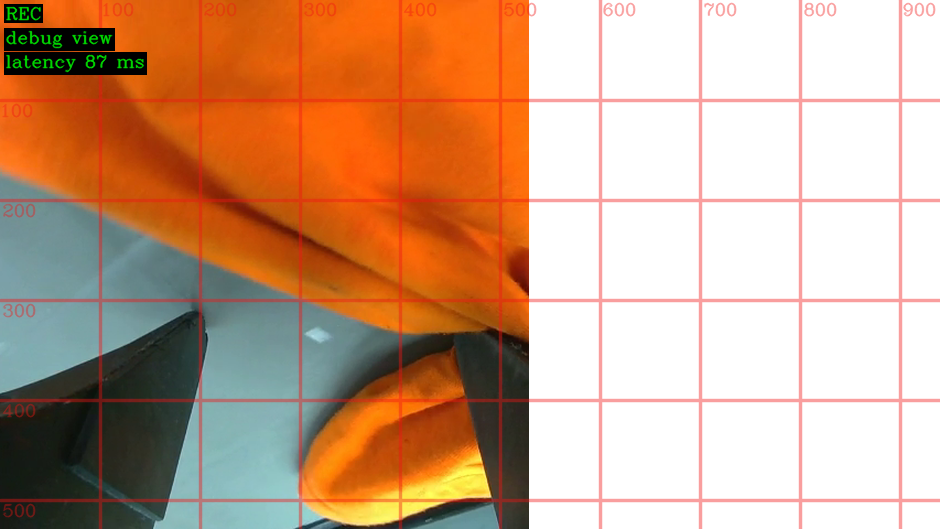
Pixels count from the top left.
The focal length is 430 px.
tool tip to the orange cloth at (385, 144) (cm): 6.9
